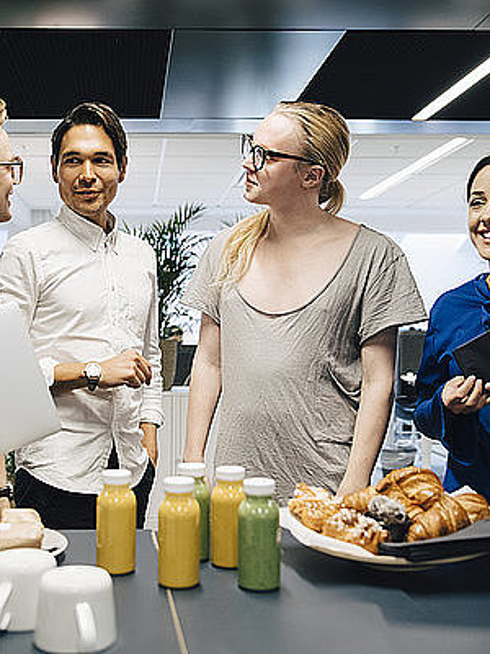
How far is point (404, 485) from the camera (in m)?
1.288
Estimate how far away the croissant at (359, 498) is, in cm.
129.3
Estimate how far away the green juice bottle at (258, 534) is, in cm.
115.4
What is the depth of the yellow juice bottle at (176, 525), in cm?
115.9
